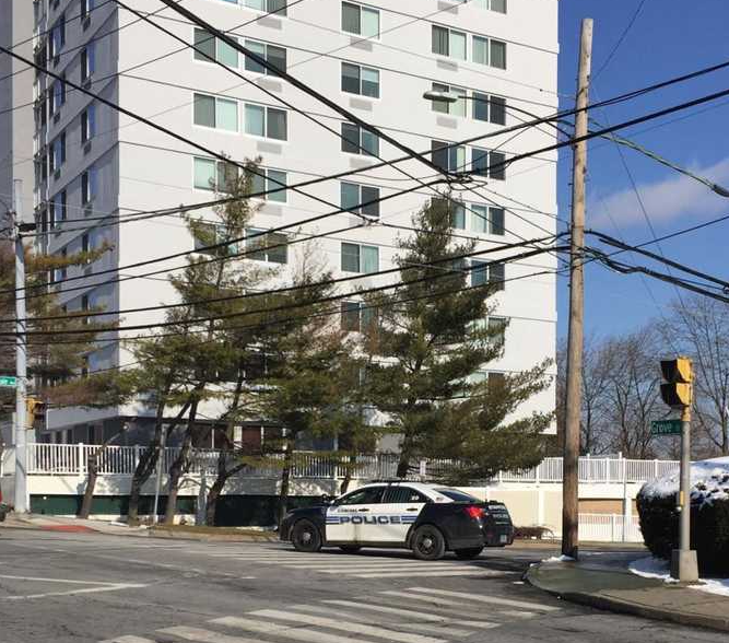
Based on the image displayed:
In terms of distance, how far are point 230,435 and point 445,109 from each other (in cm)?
1972

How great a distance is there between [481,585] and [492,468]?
70.6 feet

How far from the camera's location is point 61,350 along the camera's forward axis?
36484 millimetres

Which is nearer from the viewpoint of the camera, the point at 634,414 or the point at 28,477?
the point at 28,477

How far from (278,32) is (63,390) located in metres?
17.6

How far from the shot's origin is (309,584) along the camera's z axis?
1603 cm

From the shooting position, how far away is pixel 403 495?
21.7m

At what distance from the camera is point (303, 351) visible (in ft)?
115

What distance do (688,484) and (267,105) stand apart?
3135cm

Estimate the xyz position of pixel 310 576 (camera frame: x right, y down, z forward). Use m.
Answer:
(-0.82, 3.92, 17.07)

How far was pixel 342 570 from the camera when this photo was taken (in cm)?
1826

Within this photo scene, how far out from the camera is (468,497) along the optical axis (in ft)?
70.7

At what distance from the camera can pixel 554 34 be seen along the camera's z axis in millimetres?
52557

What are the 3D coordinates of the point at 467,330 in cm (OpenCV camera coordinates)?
(356, 32, 3859)

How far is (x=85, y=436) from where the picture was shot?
4575 cm

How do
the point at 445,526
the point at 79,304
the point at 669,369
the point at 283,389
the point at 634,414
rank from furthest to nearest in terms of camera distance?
the point at 634,414 → the point at 79,304 → the point at 283,389 → the point at 445,526 → the point at 669,369

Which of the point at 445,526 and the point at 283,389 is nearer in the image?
the point at 445,526

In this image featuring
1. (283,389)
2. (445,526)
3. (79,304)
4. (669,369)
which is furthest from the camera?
(79,304)

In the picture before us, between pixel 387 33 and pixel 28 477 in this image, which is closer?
pixel 28 477

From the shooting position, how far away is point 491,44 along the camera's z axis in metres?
50.3

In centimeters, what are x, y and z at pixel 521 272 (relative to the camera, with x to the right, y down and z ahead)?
(728, -225, 5161)

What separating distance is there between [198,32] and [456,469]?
18.9 m

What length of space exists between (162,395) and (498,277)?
2002 cm
